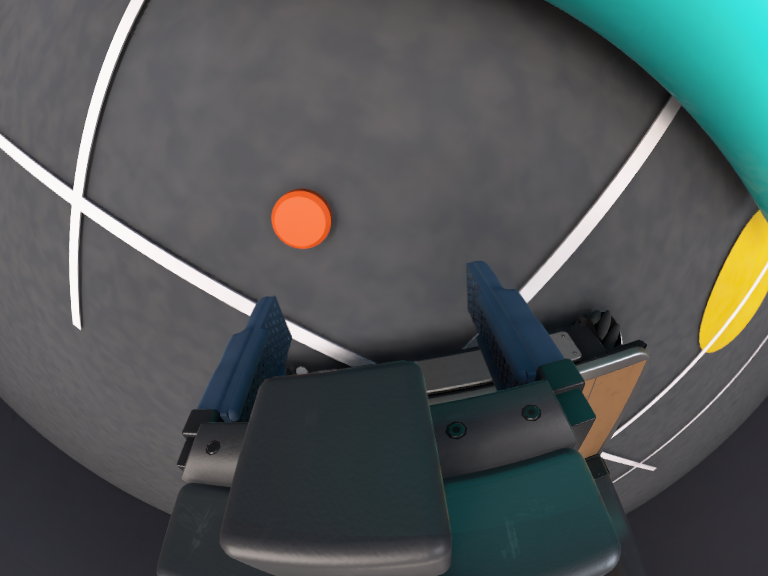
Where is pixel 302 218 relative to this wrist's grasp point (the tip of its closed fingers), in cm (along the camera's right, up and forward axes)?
(-8.5, 8.5, 18.0)

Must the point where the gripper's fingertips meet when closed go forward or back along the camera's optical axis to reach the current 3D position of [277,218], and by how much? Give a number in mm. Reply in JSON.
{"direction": "forward", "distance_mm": 179}

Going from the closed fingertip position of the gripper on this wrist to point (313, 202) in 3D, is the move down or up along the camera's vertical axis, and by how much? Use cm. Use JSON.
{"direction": "up", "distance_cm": 10.0}

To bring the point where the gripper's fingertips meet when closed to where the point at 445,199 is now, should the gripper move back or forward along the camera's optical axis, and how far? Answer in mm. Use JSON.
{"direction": "forward", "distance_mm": 191}

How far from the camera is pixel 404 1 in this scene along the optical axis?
0.231m

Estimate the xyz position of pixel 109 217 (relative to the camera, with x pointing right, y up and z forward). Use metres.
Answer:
(-0.396, 0.102, 0.327)

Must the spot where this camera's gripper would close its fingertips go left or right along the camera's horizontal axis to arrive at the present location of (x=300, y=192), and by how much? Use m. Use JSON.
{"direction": "left", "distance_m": 0.086}

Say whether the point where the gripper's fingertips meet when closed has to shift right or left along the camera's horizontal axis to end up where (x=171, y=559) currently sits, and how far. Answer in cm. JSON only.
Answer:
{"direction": "left", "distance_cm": 4.0}

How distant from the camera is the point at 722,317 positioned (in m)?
0.463

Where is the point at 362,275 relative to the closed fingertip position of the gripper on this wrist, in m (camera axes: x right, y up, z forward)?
(-0.022, 0.023, 0.240)

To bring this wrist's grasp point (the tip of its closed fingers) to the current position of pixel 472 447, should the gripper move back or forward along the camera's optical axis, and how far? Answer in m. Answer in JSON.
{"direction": "back", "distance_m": 0.099}

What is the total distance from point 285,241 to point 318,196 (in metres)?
0.066

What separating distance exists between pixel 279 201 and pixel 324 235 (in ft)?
0.212

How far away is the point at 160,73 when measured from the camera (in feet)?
0.814

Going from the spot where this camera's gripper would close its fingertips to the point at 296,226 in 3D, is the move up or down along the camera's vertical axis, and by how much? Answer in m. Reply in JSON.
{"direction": "up", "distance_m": 0.077}

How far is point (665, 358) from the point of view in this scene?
52.4 cm

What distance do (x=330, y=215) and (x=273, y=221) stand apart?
0.218 feet

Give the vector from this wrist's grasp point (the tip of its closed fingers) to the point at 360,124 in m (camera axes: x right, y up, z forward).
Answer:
(-0.019, 0.180, 0.145)

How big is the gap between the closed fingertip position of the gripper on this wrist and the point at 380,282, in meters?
0.246

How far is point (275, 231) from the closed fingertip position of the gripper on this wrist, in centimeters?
23.8
